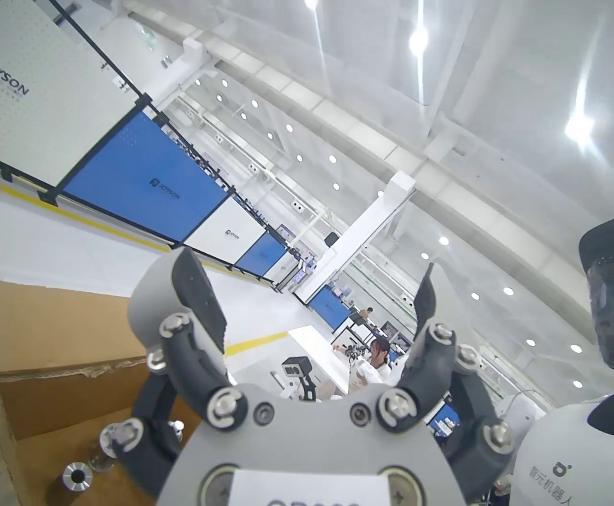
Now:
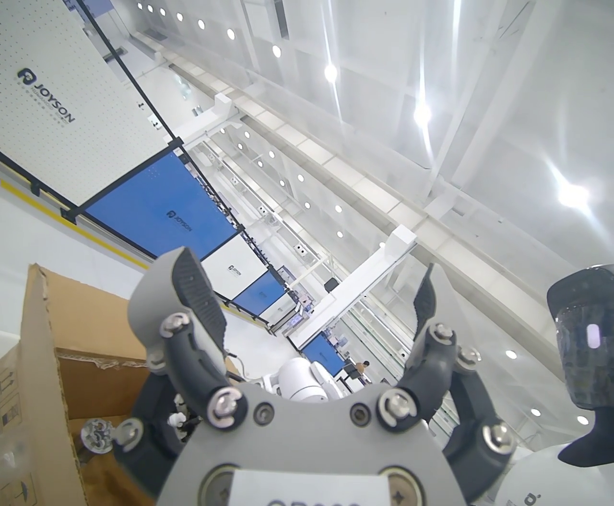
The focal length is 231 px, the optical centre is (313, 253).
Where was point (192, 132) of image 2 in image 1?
[164, 88]
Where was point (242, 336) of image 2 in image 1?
[249, 298]
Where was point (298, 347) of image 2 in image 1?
[304, 301]
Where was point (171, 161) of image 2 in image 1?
[144, 124]
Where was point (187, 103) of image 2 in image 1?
[154, 54]
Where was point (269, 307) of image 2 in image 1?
[273, 267]
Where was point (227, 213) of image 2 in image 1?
[216, 176]
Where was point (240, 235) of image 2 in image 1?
[232, 198]
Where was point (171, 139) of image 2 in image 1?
[138, 97]
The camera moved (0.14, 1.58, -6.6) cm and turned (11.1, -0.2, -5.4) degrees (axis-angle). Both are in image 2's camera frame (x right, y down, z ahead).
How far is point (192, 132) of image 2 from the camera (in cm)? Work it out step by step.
Match in image 1: (164, 88)
Lens distortion: too large to triangulate
Depth by eye: about 699.0 cm
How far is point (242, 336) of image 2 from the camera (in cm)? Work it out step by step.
Match in image 1: (249, 298)
Lens distortion: small
Without the rotation = (249, 298) rotated by (-11.1, 0.2, 5.4) degrees = (240, 340)
Shift in y = 340 - 336 = 4 px, too small to triangulate
Depth by eye: about 384.2 cm
